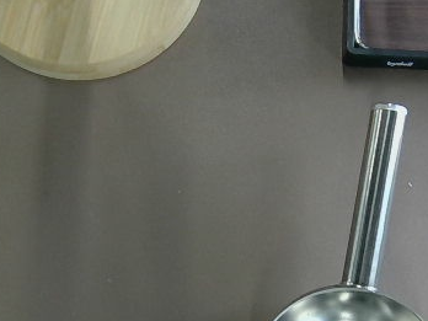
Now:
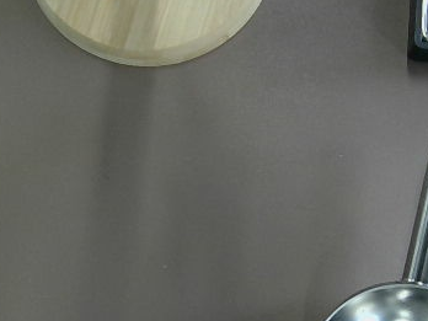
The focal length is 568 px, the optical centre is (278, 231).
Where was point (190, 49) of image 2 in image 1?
[125, 62]
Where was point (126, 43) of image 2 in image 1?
[59, 58]
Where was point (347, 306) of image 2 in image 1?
[290, 311]
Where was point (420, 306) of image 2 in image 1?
[361, 307]
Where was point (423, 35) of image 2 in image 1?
[356, 40]
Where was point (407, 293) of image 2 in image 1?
[348, 295]
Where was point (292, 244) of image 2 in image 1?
[236, 251]
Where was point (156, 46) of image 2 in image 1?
[91, 59]
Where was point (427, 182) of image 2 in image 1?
[361, 186]
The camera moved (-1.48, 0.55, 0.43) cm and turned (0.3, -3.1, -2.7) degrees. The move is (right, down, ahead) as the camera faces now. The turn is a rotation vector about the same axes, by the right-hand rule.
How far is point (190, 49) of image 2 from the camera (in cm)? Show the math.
Same point in image 1: (125, 62)
Lens distortion: small
Corrected for the turn = (125, 62) rotated by (-0.3, 3.1, 2.7) degrees = (166, 61)
Disparity in x = 166 - 190 = -24 px
Pixels from centre = 166 - 278 = -112 px
Depth = (focal length * move right - pixels from centre * move ahead) / disparity = (568 * (-1.48) - (-112) * 0.43) / (-24) = (-840.64 - (-48.16)) / (-24) = -792.48 / (-24) = 33.0 cm
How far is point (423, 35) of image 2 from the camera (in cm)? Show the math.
Same point in image 1: (356, 40)
Lens distortion: small
Corrected for the turn = (356, 40) rotated by (-0.3, 3.1, 2.7) degrees = (396, 46)
Disparity in x = 396 - 423 = -27 px
Pixels from centre = 396 - 278 = 118 px
Depth = (focal length * move right - pixels from centre * move ahead) / disparity = (568 * (-1.48) - 118 * 0.43) / (-27) = (-840.64 - 50.74) / (-27) = -891.38 / (-27) = 33.0 cm
